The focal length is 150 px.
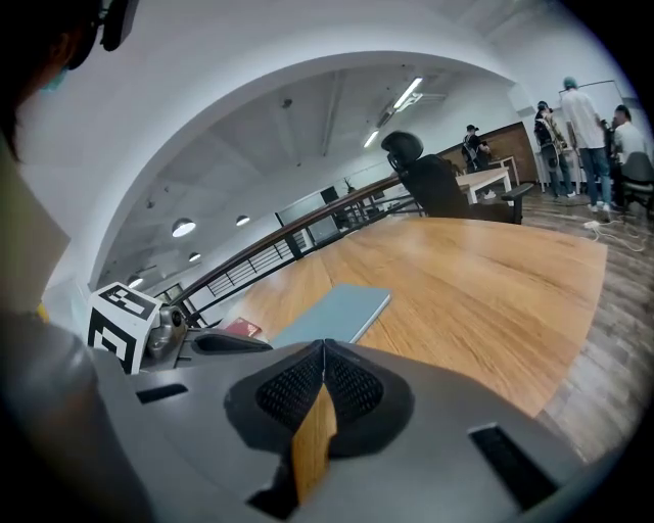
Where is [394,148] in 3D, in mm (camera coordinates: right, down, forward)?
(353, -589, 651)

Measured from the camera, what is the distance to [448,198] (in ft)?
1.871

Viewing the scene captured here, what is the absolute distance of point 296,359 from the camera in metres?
0.077

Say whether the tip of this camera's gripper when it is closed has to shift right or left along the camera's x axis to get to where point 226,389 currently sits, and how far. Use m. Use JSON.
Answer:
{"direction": "left", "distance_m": 0.030}

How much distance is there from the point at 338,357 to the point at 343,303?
217 mm

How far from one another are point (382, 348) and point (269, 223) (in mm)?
6407

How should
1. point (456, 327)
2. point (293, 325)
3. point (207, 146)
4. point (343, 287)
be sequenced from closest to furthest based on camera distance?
point (456, 327), point (293, 325), point (343, 287), point (207, 146)

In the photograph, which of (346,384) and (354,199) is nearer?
(346,384)

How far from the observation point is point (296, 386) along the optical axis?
0.227 ft

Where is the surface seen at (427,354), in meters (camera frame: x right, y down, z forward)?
(0.115, 0.105, 0.141)

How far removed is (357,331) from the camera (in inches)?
8.55

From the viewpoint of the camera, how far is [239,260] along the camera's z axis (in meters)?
1.074

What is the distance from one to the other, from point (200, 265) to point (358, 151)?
24.903 feet

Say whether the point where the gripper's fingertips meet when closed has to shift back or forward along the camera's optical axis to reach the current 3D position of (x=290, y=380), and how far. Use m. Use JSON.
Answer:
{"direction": "back", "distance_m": 0.041}

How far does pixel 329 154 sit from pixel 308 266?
566.7 centimetres

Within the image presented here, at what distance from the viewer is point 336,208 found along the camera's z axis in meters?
1.033

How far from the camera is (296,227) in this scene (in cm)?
103.4

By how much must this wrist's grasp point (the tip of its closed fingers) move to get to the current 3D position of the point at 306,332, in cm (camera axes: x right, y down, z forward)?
(-3.0, 7.4, 16.0)

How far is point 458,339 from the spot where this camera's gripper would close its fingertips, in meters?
0.165

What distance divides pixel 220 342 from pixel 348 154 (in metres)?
6.383

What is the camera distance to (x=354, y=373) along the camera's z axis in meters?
0.069

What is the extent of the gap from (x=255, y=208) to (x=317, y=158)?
285.5 centimetres

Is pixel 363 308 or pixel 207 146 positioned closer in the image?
pixel 363 308

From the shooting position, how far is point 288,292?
532 millimetres

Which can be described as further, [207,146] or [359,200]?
[207,146]

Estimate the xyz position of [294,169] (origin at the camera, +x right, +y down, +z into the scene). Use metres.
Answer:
(-1.087, -3.235, 4.798)

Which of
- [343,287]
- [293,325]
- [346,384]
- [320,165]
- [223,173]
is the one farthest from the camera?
[320,165]
